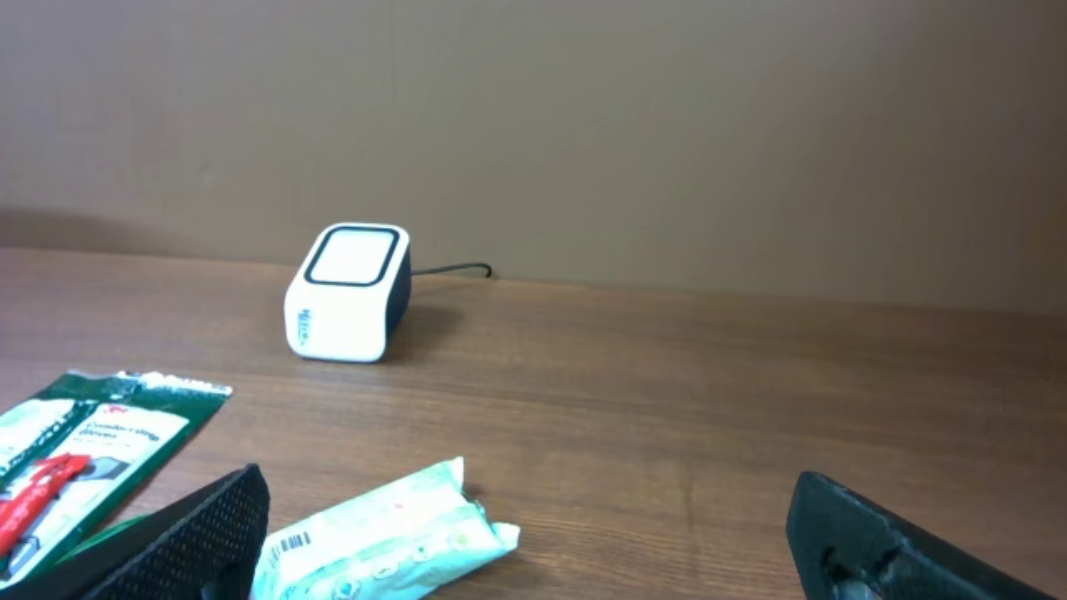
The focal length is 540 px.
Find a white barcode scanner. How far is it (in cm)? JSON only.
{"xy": [350, 289], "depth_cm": 45.4}
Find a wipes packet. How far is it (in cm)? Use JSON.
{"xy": [409, 535], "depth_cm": 26.6}
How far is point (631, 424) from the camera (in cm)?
39.9
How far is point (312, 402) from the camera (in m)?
0.416
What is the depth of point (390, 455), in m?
0.364
